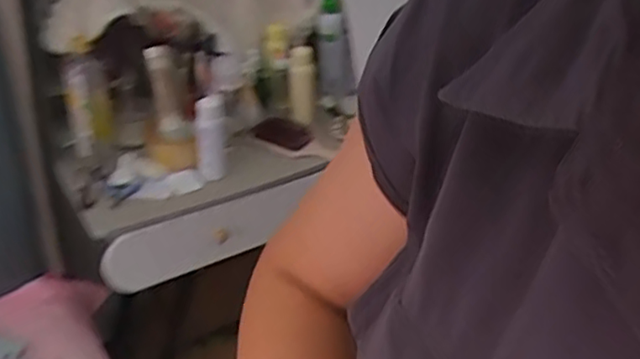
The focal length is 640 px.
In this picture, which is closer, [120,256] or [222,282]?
[120,256]

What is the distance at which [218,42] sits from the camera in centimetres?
119.2

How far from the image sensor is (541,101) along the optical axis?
193mm

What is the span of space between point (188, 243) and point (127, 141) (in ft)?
0.742

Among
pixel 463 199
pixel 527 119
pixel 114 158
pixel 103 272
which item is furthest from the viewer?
pixel 114 158

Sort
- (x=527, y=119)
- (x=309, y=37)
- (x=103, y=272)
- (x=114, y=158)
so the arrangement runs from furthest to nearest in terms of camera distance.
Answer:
(x=309, y=37) → (x=114, y=158) → (x=103, y=272) → (x=527, y=119)

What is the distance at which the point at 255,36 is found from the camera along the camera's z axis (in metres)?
1.225

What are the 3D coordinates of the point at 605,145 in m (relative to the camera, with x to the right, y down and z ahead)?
(0.075, -0.009, 0.169)

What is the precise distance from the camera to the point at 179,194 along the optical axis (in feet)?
3.464

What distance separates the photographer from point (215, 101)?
107.5 centimetres

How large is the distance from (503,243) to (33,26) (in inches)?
39.73

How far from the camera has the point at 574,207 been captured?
0.550ft

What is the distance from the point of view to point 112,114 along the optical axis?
3.644 feet

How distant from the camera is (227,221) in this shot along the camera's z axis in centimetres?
108.8

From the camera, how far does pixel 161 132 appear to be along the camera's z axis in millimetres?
1105

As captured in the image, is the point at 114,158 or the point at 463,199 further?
the point at 114,158

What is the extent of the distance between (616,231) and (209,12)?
1.110m

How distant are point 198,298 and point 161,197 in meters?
0.389

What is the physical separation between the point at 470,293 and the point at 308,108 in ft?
3.310

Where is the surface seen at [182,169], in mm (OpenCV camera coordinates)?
(-235, -17, 1097)

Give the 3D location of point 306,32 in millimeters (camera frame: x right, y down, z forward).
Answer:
(-26, -296, 1286)

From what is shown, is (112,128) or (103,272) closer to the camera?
(103,272)

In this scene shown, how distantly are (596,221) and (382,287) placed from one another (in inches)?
5.51
